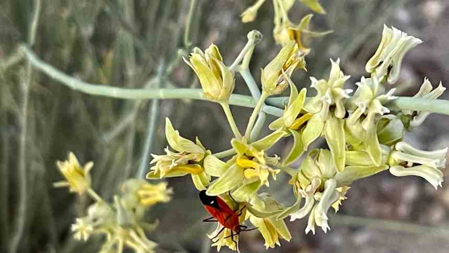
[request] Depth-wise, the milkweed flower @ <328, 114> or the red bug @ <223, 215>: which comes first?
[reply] milkweed flower
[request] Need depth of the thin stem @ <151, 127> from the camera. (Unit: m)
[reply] 0.203
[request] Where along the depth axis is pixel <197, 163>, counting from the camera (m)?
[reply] 0.152
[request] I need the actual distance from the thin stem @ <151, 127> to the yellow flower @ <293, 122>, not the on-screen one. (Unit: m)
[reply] 0.068
